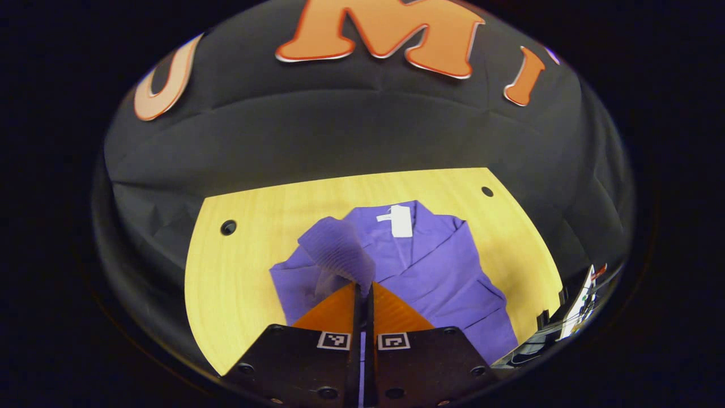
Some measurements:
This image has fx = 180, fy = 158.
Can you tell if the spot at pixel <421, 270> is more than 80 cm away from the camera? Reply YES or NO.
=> NO
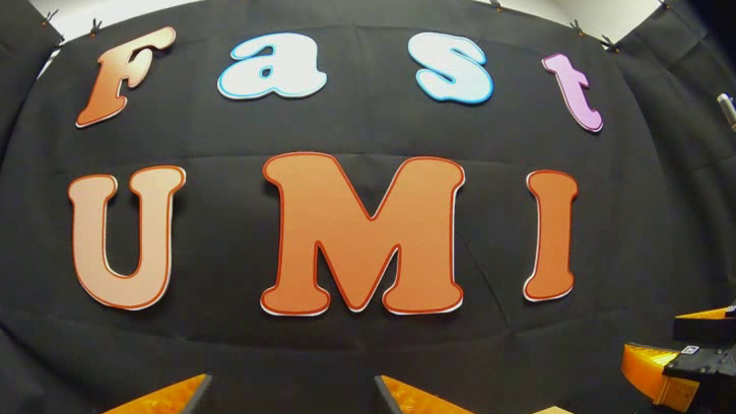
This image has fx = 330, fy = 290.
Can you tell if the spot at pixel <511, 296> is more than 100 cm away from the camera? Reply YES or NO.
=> NO
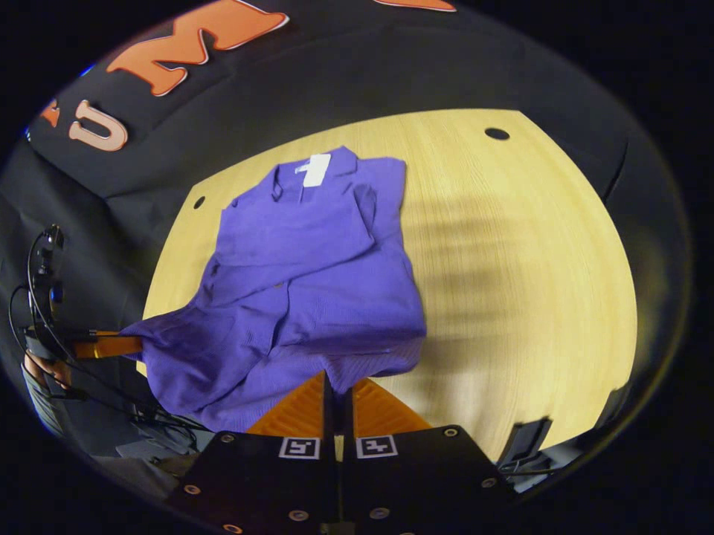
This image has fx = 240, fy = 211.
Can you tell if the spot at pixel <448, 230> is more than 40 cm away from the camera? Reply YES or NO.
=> NO
